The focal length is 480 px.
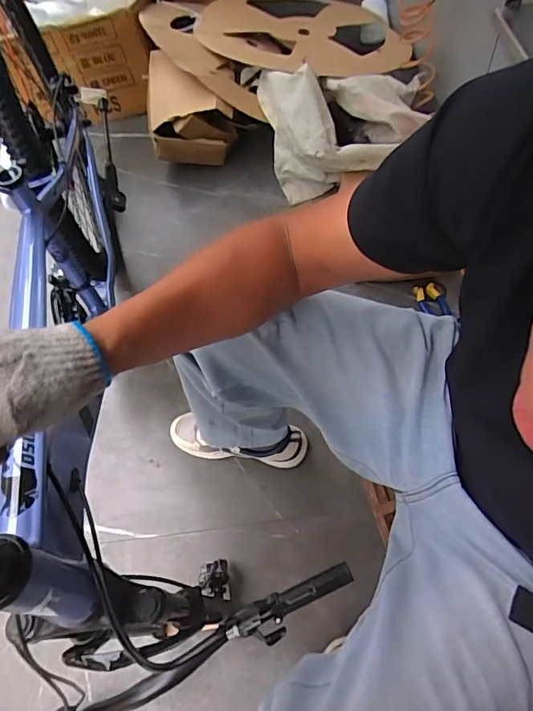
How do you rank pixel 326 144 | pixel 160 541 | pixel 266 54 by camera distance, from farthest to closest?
pixel 266 54 → pixel 326 144 → pixel 160 541

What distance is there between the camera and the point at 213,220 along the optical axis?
4.250ft

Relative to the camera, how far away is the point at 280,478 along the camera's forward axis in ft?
3.093

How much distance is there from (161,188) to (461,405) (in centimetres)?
116.7

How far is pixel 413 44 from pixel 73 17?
0.875m

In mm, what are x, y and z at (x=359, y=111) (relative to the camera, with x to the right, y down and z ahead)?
(214, -563, 1107)

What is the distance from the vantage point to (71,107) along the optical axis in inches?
38.33

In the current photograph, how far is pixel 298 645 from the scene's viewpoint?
81.0 centimetres

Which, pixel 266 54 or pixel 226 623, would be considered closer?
pixel 226 623

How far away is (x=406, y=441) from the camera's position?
53.5 cm

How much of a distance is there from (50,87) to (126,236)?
14.79 inches

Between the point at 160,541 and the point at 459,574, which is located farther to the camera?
the point at 160,541

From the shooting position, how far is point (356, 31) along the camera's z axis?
4.347 ft

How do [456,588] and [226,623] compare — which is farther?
[226,623]

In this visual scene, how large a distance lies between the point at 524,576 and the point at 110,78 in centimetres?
155.1

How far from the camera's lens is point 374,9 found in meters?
1.362

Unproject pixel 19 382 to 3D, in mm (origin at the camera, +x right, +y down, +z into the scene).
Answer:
(-152, 17, 294)

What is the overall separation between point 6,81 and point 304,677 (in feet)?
2.827

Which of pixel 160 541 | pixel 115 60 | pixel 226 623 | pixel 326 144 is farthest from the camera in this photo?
pixel 115 60

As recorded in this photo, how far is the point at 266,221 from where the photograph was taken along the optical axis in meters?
0.449

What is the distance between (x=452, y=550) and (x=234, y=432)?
41.8cm

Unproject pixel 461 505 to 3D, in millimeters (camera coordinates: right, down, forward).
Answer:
(191, 147, 468)

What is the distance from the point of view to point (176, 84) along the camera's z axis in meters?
1.180
